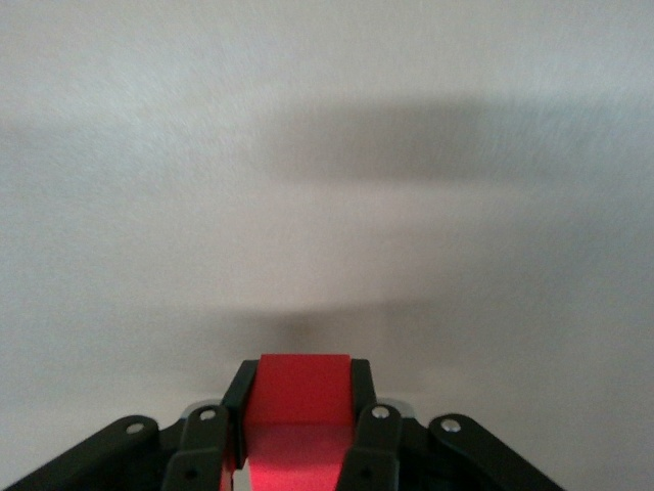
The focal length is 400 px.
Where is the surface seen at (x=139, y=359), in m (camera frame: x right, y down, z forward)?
(-0.092, 0.053, 0.190)

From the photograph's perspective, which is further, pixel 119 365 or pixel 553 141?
pixel 119 365

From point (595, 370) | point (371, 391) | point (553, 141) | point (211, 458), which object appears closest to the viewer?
point (211, 458)

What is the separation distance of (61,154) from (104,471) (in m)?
0.128

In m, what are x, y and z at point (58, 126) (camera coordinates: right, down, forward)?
(-0.111, -0.051, 0.161)

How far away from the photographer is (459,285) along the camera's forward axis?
0.173 meters

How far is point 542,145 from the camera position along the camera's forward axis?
15.4 cm

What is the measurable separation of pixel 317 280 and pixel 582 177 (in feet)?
0.381

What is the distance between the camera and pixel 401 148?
15.7 centimetres

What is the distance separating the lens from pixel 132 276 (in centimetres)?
17.8

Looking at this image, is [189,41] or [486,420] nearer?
[189,41]

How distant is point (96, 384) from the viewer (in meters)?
0.195

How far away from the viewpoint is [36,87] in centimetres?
15.7

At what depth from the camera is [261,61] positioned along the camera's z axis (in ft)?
0.495

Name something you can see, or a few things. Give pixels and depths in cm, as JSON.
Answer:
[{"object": "red cube", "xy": [298, 409], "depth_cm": 13.0}]

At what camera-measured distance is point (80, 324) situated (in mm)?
185

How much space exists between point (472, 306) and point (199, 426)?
4.77 inches

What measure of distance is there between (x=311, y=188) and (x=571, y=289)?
12.0 cm
